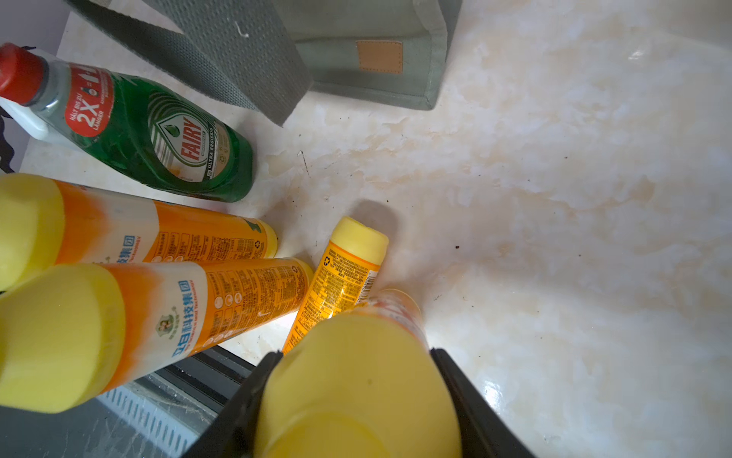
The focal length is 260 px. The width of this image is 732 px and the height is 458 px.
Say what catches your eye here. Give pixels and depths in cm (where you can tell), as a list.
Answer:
- grey-green fabric bag (357, 85): 29.3 cm
- small orange plastic bottle (357, 392)
- green red-capped Fairy bottle (158, 134): 22.0 cm
- cream marbled tabletop (555, 199): 23.0 cm

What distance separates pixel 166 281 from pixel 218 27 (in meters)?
0.12

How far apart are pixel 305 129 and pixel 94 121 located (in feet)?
0.60

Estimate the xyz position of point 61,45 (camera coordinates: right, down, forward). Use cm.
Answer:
(-56.9, -31.3, 49.1)

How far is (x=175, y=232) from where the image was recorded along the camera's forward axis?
7.17 inches

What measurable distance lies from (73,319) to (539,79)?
356 millimetres

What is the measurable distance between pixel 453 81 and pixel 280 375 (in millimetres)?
290

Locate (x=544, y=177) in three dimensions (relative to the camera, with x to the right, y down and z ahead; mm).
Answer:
(172, -36, 234)

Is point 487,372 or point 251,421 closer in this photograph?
point 251,421

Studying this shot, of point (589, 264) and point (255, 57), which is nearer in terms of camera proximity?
point (255, 57)

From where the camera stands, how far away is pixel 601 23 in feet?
0.77

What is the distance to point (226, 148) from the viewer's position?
0.938 ft

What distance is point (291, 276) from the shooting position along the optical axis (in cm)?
23.8

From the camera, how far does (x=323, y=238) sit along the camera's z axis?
0.951ft

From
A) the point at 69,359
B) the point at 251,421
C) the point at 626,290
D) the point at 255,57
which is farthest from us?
the point at 626,290

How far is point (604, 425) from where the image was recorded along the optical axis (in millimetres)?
204

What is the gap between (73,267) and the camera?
4.15 inches

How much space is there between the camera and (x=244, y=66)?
0.432 feet
